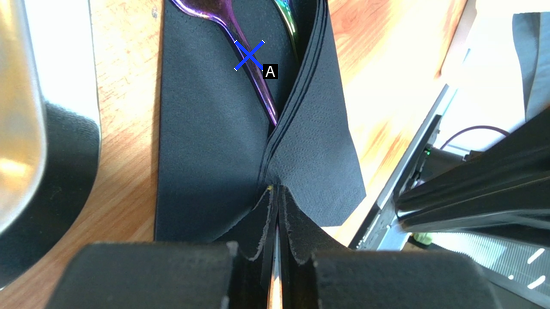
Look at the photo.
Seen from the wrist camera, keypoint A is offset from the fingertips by 1.0 cm left.
